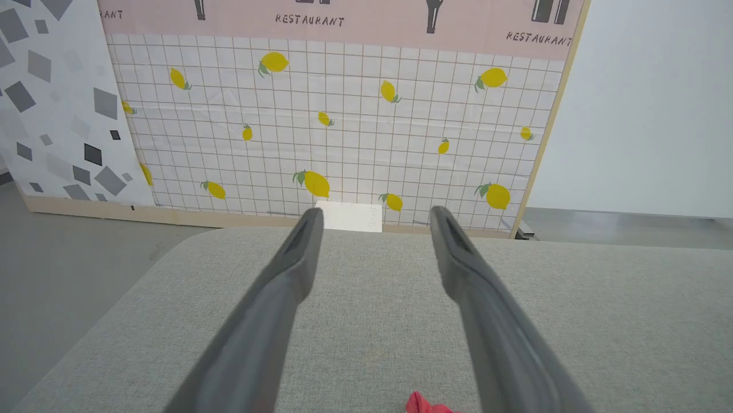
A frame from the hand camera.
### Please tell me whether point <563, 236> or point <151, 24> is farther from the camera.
point <563, 236>

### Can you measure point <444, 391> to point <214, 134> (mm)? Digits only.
899

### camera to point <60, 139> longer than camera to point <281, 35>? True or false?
true

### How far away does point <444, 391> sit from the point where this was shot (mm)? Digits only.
216

